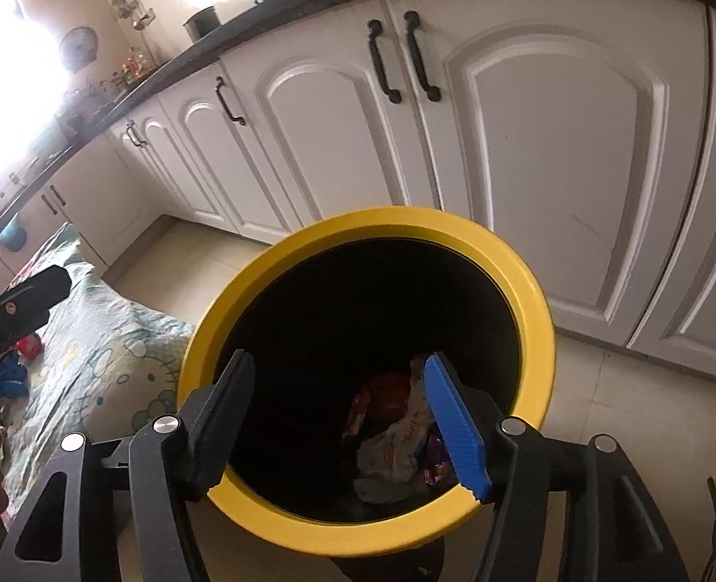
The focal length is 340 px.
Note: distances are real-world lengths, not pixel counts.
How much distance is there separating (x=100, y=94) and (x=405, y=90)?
214.1 cm

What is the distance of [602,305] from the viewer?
1.592 ft

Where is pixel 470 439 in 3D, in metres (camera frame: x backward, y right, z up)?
(-0.077, 0.029, -0.038)

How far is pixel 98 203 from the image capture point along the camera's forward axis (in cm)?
131.1

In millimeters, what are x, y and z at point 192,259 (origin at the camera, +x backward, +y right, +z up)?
(-1372, -730, 133)

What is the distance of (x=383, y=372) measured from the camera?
44.5cm

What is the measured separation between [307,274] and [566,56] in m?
0.377

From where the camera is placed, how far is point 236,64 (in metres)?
0.523

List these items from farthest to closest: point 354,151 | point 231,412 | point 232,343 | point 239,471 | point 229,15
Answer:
point 229,15 → point 354,151 → point 232,343 → point 239,471 → point 231,412

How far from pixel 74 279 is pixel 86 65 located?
2.137 metres

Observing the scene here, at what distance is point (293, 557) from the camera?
0.227 meters

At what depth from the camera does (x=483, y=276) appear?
0.814 feet

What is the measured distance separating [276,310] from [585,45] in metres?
0.438

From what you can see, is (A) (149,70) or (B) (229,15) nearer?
(B) (229,15)

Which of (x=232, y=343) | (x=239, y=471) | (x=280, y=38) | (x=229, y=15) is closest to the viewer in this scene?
(x=239, y=471)

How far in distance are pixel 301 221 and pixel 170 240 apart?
1.092 meters

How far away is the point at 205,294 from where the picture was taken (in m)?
1.200

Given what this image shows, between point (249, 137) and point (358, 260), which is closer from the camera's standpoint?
point (358, 260)

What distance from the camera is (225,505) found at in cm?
16.5

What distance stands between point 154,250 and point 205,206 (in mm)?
656

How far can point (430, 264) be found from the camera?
11.73 inches

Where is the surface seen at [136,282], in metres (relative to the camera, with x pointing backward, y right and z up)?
(-1.436, -1.104, 0.031)

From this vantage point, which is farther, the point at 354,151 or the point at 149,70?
the point at 149,70
